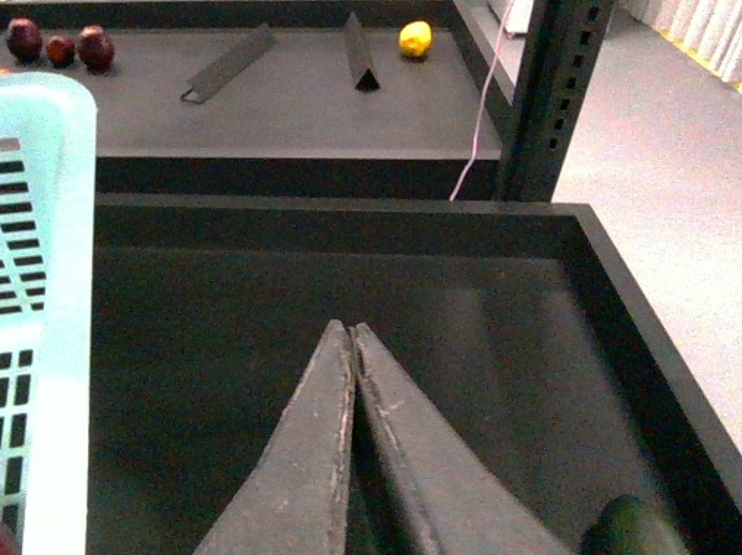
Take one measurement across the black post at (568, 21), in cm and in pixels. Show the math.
True size ≈ 7.7 cm
Edges: (532, 10), (605, 34)
Size in pixels = sqrt((605 - 532)^2 + (34 - 10)^2) = 77 px
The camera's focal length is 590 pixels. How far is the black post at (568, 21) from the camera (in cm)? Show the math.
Distance = focal length * true size / size in pixels = 590 * 7.7 / 77 = 59.0 cm
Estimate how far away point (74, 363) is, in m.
0.201
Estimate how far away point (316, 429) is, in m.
0.072
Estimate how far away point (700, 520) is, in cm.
44.6
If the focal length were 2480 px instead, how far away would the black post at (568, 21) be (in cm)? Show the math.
Distance = focal length * true size / size in pixels = 2480 * 7.7 / 77 = 248.0 cm
